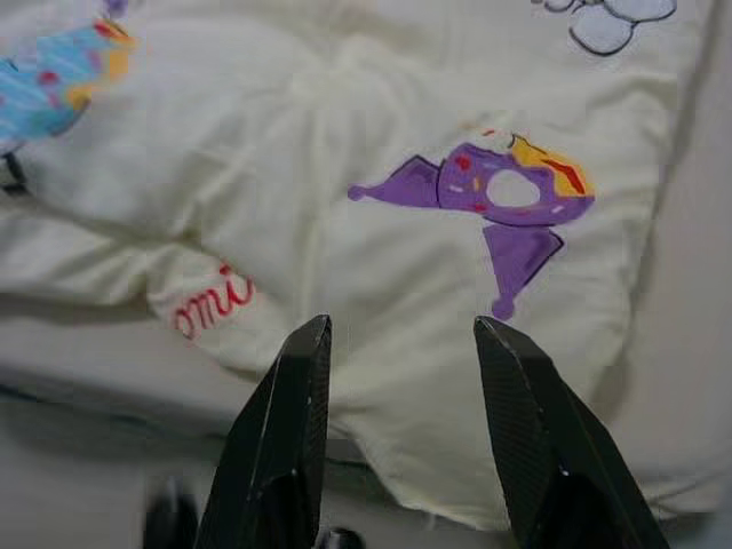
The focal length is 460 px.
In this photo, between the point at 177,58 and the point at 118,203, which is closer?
the point at 118,203

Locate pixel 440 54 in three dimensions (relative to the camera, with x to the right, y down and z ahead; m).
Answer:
(0.052, -0.149, 0.320)

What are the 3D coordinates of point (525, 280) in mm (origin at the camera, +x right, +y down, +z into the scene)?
(84, 6, 245)

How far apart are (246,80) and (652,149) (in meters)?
0.27

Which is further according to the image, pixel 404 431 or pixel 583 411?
pixel 404 431

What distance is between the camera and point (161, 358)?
0.32 m

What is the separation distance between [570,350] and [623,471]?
0.18 metres

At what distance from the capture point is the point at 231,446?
0.07 metres

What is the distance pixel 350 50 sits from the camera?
0.33 metres

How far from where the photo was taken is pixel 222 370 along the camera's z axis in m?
0.31

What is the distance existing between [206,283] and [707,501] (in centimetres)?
35.3

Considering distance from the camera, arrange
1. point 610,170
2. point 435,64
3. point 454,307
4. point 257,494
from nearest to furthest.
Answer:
point 257,494 → point 454,307 → point 610,170 → point 435,64

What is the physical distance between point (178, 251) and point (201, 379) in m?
0.09

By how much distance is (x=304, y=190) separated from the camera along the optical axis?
0.28 m

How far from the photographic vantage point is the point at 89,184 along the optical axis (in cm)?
28.5

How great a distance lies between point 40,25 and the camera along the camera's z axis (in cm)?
37.9

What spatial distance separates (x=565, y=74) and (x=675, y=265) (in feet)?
0.51

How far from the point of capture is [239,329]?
29.5 centimetres

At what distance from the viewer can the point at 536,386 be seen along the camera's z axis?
0.08 meters

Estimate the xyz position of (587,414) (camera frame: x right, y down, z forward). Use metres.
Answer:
(0.037, 0.024, 0.078)

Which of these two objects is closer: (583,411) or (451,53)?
(583,411)

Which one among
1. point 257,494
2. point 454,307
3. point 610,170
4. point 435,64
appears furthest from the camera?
point 435,64

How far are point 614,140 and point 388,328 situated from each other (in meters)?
0.19
